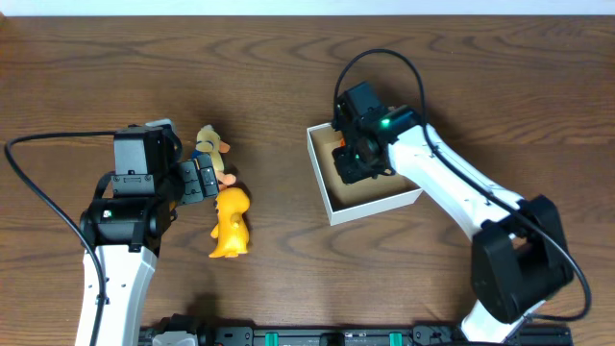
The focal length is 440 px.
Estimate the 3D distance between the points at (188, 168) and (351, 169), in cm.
27.8
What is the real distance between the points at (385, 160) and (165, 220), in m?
0.301
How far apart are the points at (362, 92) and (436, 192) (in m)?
0.210
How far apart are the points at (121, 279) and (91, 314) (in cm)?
4.2
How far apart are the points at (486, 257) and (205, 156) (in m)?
0.425
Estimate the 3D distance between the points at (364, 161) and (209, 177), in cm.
25.3
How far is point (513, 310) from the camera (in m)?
0.461
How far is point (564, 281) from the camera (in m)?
0.474
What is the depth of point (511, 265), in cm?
44.7
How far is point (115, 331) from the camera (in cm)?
42.7
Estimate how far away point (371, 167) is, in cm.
72.9
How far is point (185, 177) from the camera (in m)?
0.654
